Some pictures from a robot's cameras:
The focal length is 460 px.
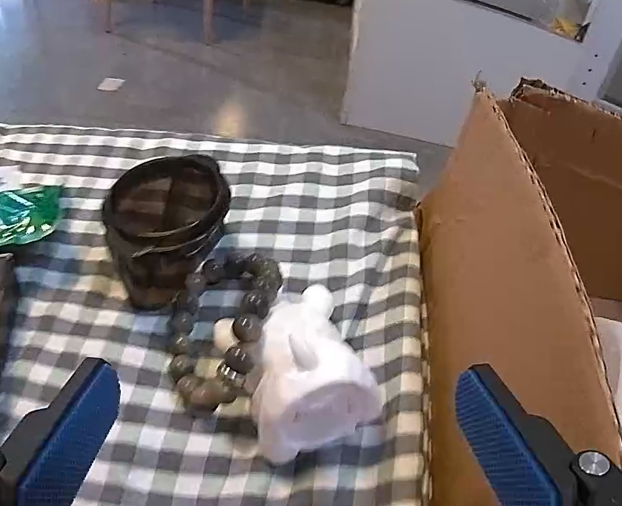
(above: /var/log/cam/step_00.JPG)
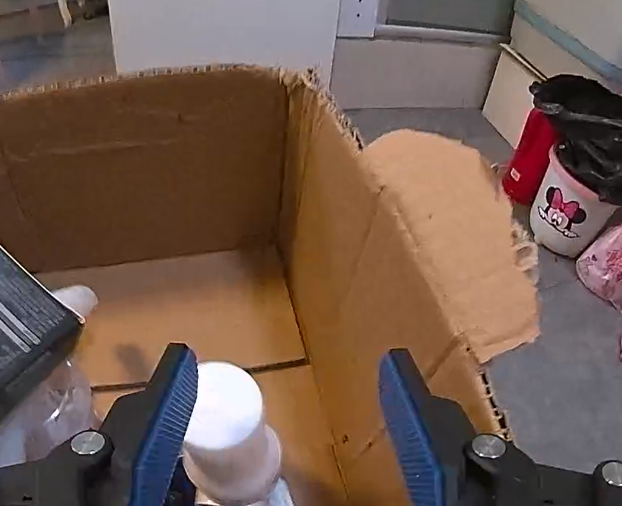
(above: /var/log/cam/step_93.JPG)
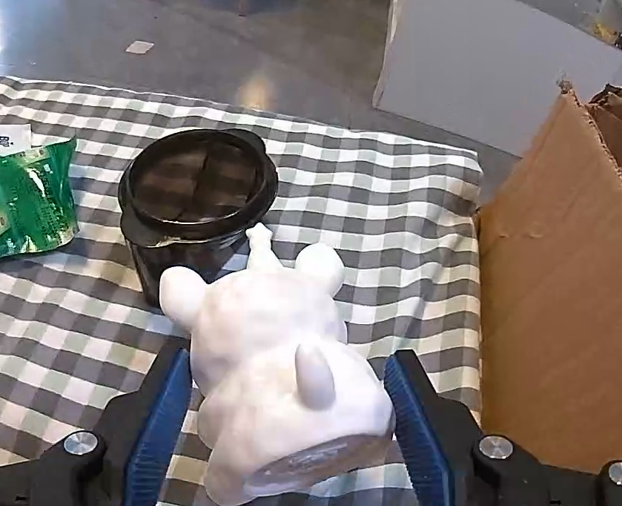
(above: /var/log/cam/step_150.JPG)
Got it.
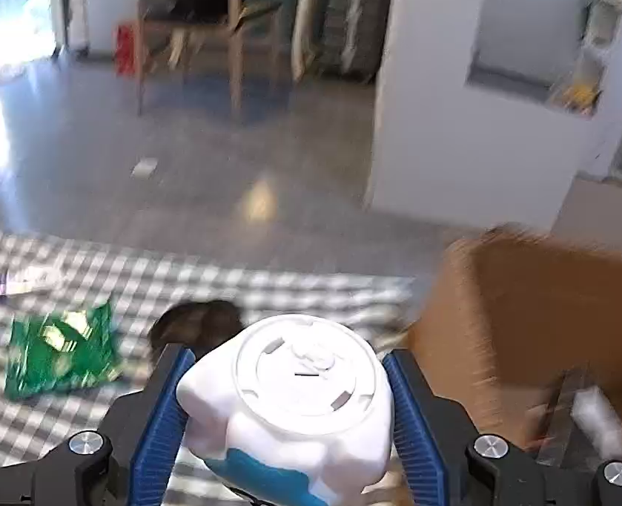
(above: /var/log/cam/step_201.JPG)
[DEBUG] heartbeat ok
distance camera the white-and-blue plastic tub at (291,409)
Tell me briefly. Roughly 9.0 cm.
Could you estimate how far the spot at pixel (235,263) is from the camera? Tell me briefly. The spot at pixel (235,263) sits about 116.7 cm away.
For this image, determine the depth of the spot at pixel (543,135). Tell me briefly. It's 112.9 cm away.
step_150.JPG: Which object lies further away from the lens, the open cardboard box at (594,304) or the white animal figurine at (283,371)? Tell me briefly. The open cardboard box, I'd say.
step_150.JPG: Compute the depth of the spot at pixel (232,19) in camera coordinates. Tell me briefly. 145.6 cm.
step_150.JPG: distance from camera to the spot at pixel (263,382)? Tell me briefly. 9.6 cm.
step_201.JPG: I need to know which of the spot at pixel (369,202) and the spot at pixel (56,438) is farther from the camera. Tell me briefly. The spot at pixel (369,202).
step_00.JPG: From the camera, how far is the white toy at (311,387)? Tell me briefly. That's 14.8 cm.
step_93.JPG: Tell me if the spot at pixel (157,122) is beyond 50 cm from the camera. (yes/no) No.
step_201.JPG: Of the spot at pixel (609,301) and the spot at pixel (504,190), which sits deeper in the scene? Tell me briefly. The spot at pixel (504,190) is further.
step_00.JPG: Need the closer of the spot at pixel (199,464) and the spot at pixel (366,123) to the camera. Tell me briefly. It's the spot at pixel (199,464).
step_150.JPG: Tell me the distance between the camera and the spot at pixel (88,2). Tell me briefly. I'd say 143.5 cm.
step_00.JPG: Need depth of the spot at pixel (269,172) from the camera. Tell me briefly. Approximately 27.8 cm.
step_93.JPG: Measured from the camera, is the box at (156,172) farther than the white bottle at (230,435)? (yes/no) Yes.
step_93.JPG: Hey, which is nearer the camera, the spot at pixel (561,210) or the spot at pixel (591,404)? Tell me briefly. The closer one is the spot at pixel (591,404).
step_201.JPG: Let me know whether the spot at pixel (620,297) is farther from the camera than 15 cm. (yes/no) Yes.
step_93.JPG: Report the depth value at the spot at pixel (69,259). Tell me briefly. About 31.1 cm from the camera.
